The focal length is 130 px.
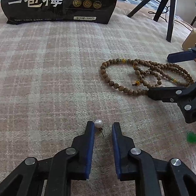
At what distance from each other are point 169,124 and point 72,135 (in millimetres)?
114

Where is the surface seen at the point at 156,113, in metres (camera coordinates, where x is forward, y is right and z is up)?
(0.149, 0.070, -0.019)

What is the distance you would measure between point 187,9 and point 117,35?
216.5 cm

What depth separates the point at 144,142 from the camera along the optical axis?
0.126 metres

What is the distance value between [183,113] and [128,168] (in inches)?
3.23

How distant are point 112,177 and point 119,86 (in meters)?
0.104

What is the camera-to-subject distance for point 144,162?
0.219 feet

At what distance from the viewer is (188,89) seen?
12.0cm

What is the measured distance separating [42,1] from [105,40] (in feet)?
0.478

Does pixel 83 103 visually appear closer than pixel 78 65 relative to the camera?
Yes

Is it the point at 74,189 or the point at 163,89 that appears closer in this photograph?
the point at 74,189

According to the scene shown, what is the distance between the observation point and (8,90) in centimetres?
12.4

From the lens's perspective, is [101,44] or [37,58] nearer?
[37,58]

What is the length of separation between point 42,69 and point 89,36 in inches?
4.14

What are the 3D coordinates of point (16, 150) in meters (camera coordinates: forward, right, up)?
(0.096, -0.073, -0.047)

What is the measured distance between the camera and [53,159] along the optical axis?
0.227ft

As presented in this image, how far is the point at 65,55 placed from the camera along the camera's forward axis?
0.559ft

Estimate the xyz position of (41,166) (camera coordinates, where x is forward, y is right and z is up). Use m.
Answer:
(0.068, -0.035, -0.042)

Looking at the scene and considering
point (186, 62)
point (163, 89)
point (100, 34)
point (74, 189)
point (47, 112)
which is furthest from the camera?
point (186, 62)

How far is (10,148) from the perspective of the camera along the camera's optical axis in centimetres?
9.5

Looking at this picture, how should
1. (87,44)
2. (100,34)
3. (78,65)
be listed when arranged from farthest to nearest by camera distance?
(100,34), (87,44), (78,65)

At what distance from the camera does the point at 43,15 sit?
20.8cm

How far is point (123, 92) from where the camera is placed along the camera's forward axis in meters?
0.156
